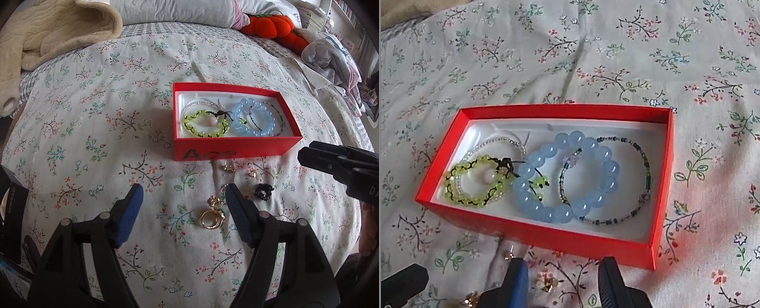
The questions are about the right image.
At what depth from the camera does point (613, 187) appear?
0.176 metres

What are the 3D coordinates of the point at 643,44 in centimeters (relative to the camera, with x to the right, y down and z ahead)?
(8.9, -13.6, 33.6)

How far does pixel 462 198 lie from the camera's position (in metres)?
0.207

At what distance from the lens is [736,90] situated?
9.61 inches

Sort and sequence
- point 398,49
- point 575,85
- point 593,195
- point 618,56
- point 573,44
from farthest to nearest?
point 398,49
point 573,44
point 618,56
point 575,85
point 593,195

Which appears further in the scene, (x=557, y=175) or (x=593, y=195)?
(x=557, y=175)

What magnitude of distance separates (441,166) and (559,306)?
145mm

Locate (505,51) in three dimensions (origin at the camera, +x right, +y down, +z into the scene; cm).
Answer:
(-9.3, -15.1, 40.3)

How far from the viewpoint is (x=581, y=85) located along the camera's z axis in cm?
29.4

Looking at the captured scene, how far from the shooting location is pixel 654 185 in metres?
0.170

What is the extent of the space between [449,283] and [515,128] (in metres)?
0.142

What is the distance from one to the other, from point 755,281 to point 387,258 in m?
0.320

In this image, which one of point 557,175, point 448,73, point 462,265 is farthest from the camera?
point 448,73

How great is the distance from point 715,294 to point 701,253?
30mm

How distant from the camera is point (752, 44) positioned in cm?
29.2

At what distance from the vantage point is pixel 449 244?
0.766ft

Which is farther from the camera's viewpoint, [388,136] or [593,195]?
[388,136]

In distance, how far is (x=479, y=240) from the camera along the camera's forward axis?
0.760 ft

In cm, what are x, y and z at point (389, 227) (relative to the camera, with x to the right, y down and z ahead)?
(-18.5, 7.0, 25.1)

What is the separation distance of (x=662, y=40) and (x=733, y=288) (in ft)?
0.948

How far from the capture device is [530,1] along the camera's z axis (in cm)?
39.3

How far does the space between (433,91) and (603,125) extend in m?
0.298
